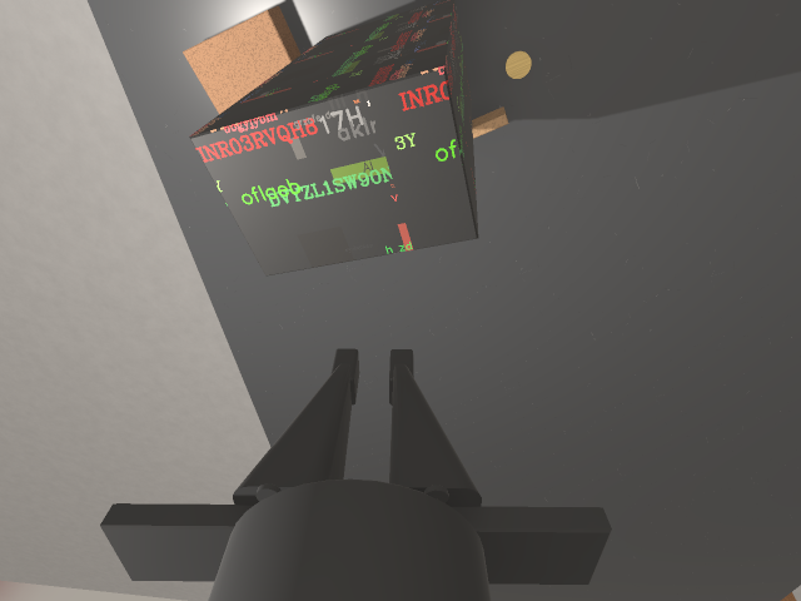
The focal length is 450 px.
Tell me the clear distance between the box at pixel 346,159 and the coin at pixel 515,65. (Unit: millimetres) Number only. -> 31
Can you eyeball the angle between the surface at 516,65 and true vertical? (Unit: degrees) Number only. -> 90
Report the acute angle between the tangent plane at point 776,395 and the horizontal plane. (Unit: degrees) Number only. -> 0
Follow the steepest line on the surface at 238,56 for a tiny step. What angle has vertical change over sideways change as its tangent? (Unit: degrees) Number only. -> 0
